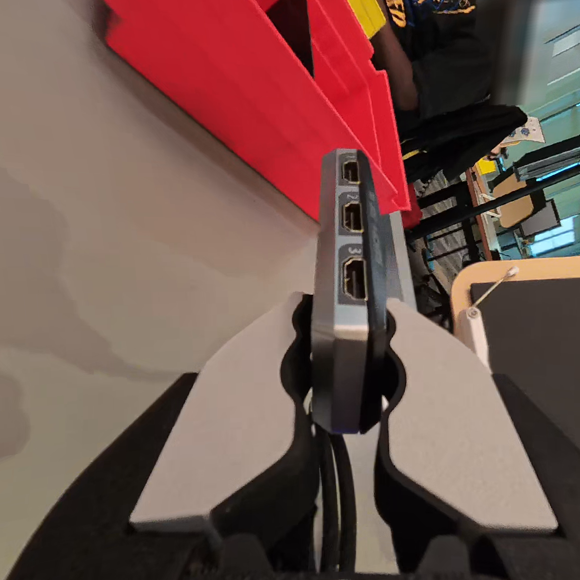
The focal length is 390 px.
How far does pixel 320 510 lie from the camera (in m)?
0.302

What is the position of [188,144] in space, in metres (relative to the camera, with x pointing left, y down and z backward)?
(0.073, -0.108, -0.333)

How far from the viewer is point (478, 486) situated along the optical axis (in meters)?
0.060

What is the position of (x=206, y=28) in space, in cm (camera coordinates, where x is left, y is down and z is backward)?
(4.7, -16.0, -27.8)

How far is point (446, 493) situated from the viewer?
6.0cm

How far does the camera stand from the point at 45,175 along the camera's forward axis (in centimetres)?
23.4

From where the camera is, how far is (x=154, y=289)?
10.27 inches

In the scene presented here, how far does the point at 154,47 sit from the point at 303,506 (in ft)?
1.017

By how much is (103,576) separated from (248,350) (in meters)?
0.054

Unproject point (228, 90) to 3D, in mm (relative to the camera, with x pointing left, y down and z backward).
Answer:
(40, -143, -318)

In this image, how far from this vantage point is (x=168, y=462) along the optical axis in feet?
0.236

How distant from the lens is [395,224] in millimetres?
733

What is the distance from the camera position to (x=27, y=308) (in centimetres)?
20.2

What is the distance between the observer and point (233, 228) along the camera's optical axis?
34.3 cm
